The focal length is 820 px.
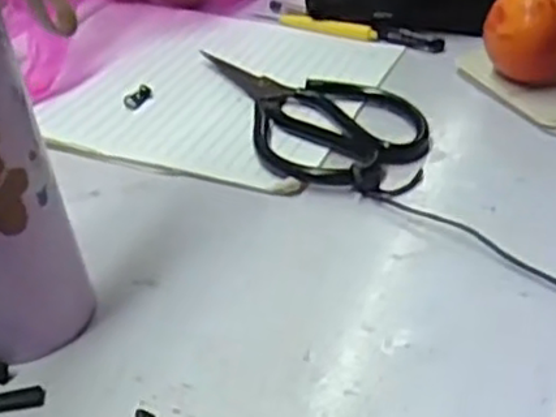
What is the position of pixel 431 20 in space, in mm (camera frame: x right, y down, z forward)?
(111, -135, 587)

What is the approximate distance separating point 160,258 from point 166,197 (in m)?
0.054

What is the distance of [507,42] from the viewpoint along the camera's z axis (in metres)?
0.484

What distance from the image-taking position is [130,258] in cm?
41.7

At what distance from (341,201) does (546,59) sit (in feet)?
0.524

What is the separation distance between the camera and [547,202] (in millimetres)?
424

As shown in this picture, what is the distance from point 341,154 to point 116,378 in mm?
188

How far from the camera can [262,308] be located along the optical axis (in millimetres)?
383

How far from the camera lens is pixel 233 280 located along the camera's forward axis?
0.401m

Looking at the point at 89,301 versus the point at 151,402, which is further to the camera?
the point at 89,301

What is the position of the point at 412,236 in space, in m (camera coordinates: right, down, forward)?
(0.068, 0.014, 0.411)

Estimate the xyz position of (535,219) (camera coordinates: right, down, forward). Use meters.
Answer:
(0.133, 0.006, 0.412)

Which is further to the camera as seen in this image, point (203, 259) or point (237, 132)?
point (237, 132)

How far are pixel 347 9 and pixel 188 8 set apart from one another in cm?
12.6

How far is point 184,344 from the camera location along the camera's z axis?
367 millimetres

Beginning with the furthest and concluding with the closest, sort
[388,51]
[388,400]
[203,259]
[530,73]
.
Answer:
1. [388,51]
2. [530,73]
3. [203,259]
4. [388,400]

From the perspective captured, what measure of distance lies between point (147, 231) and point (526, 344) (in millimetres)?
203

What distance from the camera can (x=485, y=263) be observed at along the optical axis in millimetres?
388

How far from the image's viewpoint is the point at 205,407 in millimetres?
336

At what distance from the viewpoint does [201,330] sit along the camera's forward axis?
37.4 cm

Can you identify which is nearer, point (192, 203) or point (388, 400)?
point (388, 400)

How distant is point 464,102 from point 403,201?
11.6 cm

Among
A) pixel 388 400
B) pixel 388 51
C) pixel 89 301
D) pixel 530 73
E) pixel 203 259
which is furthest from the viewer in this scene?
pixel 388 51
